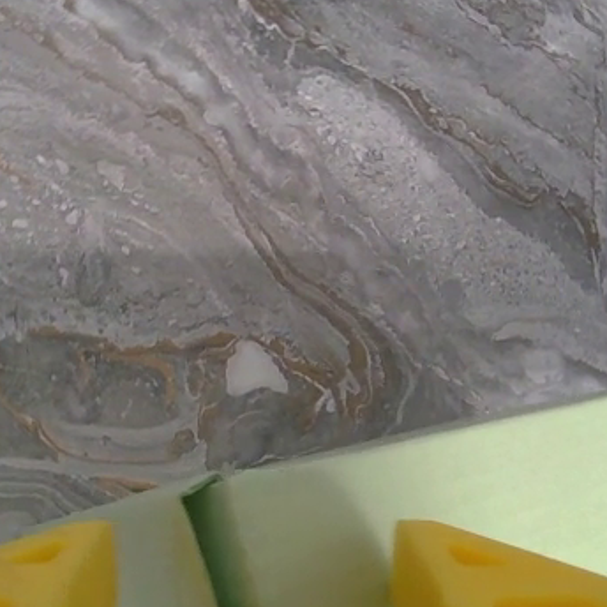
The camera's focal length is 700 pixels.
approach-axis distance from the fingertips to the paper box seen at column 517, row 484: 22 millimetres.
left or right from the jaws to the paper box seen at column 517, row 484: Right.
